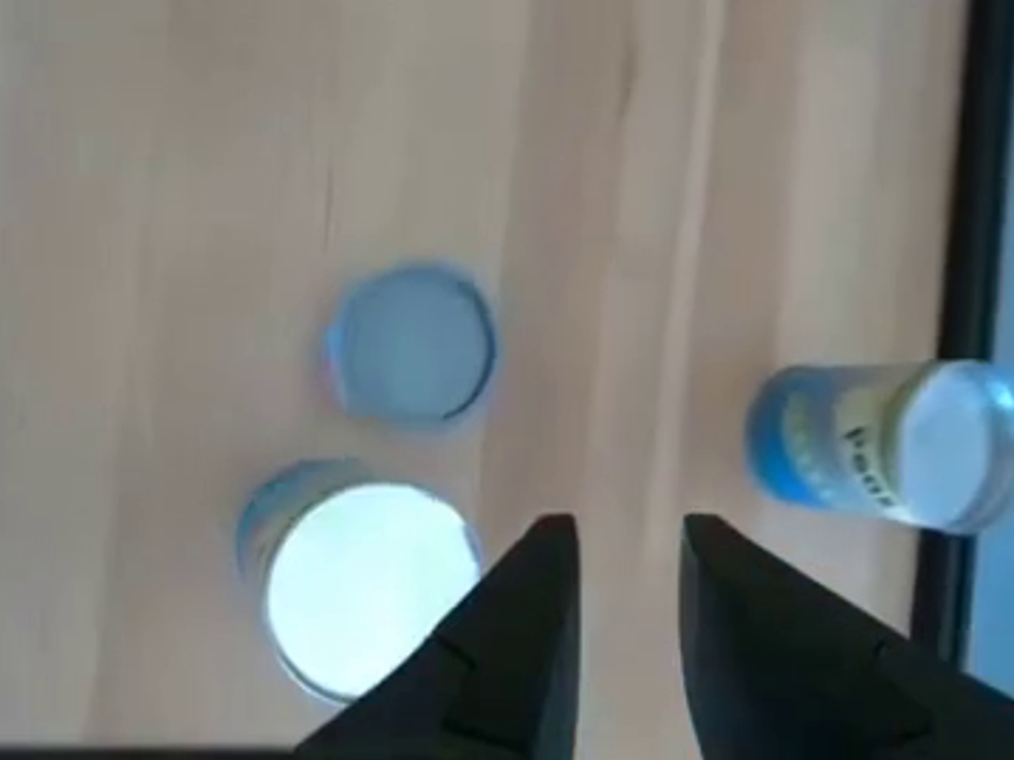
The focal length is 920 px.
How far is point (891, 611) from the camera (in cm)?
46.8
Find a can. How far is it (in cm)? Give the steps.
Location: (885, 442)
Endpoints: (886, 365), (886, 518)
Size in the image = 518 - 365 = 153 px
Actual size: about 6.1 cm
Depth = focal length * actual size / size in the image = 920 * 6.1 / 153 = 36.7 cm
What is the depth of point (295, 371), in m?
0.359
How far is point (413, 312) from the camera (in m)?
0.350
